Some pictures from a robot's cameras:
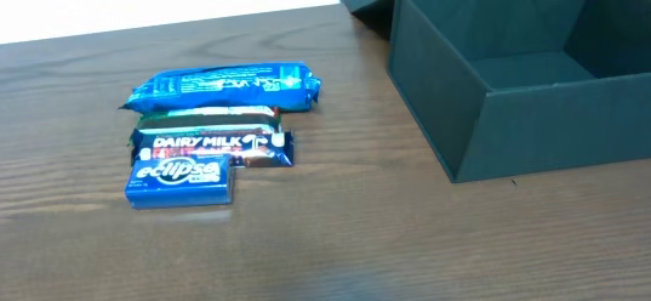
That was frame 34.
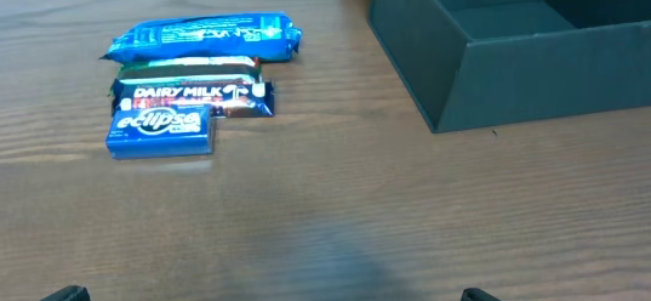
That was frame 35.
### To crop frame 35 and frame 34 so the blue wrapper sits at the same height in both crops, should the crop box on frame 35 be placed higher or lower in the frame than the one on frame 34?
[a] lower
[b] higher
[b]

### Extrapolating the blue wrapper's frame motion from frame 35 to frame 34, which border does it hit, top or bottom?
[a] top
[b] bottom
[b]

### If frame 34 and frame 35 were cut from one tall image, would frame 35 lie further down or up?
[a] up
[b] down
[b]

